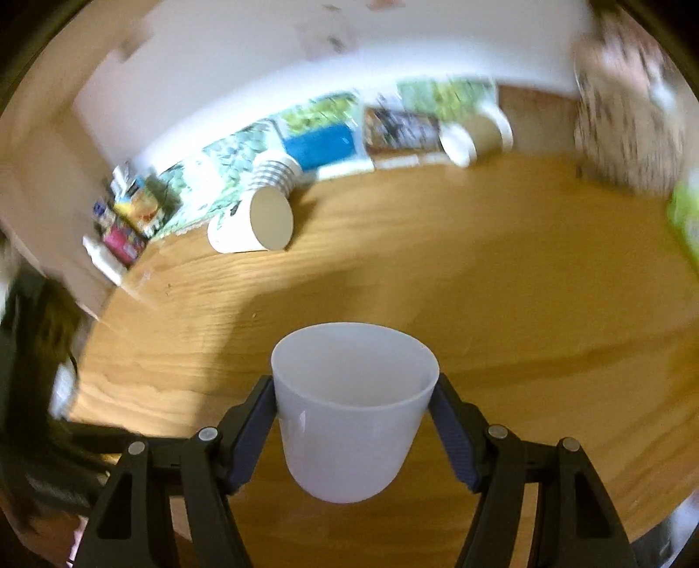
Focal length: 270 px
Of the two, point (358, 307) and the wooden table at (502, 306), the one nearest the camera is the wooden table at (502, 306).
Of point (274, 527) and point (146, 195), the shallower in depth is point (274, 527).
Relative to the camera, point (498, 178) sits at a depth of twenty-seven centimetres.
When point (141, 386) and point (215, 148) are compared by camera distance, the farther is point (215, 148).
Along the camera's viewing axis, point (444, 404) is nine centimetres out.
